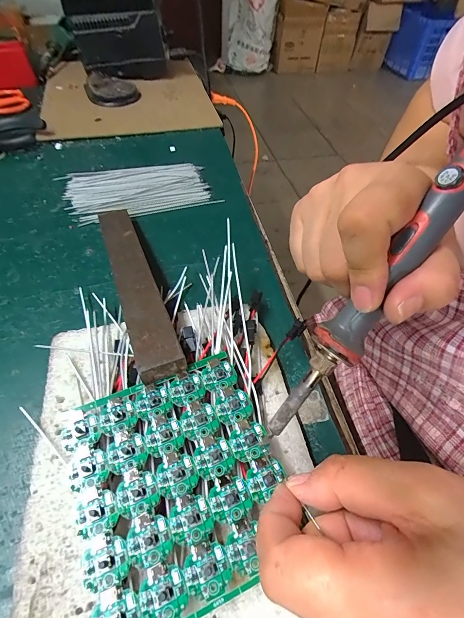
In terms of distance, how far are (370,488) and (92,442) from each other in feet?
0.478

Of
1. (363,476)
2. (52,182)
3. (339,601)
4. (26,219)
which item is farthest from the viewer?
(52,182)

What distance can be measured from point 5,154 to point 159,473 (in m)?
0.453

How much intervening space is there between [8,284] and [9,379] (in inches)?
3.92

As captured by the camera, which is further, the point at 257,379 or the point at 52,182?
the point at 52,182

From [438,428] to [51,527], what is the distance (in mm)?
228

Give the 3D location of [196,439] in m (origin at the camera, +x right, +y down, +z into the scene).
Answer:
(-0.020, 0.075, 0.190)

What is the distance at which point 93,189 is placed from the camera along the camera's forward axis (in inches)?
14.89

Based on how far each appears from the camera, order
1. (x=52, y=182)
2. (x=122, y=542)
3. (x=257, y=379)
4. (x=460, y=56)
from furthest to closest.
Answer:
(x=52, y=182)
(x=460, y=56)
(x=257, y=379)
(x=122, y=542)

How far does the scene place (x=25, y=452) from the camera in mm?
209

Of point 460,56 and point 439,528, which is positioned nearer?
point 439,528

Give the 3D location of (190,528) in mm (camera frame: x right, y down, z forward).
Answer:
(-21, 110, 166)

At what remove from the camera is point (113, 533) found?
16.5 cm

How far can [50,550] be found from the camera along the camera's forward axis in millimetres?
171

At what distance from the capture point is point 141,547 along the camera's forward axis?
16.1 cm

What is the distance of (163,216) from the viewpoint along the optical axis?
36.6 cm

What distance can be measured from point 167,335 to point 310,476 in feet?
0.391

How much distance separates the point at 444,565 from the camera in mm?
103

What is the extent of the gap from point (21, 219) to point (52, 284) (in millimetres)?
112

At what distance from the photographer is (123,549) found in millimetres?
161

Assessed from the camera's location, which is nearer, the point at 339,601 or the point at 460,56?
the point at 339,601

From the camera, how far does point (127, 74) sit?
23.02 inches

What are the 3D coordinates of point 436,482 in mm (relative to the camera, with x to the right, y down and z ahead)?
(78, 67, 127)
